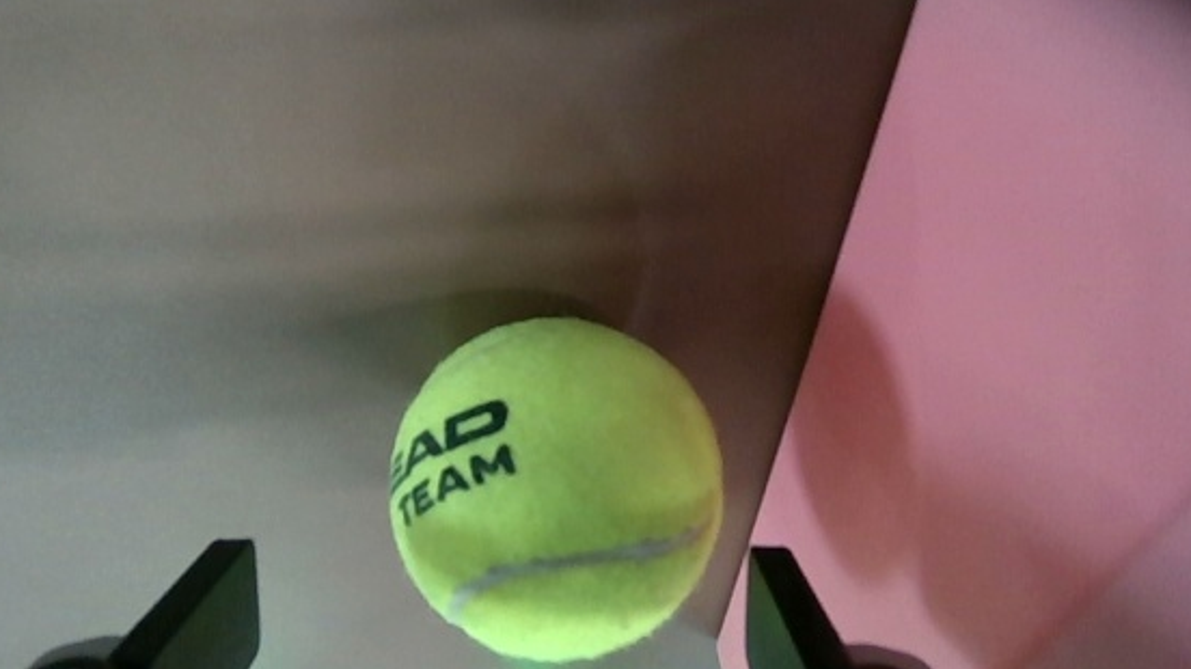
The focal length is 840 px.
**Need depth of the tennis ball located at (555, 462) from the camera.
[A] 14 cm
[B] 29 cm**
A

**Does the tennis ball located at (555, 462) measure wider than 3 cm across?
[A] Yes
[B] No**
A

